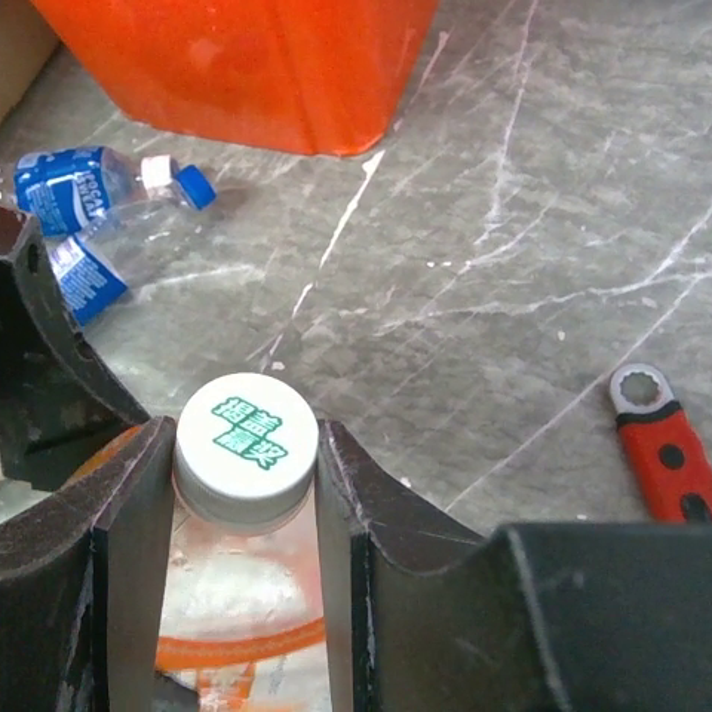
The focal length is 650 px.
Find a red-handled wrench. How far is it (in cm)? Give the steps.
Position in the image: (684, 493)
Edge pixels: (630, 466), (694, 435)
Span in the image = √((694 - 630)² + (466 - 435)²) = 71 px
Actual span ≈ 3.6 cm
Depth = focal length · actual span / span in the image = 650 · 3.6 / 71 = 33.0 cm
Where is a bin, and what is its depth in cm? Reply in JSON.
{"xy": [278, 74], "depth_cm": 40.3}
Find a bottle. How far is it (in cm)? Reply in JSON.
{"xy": [242, 601], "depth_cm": 18.4}
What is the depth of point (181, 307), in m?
0.465
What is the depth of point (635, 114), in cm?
42.7
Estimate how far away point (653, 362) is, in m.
0.373
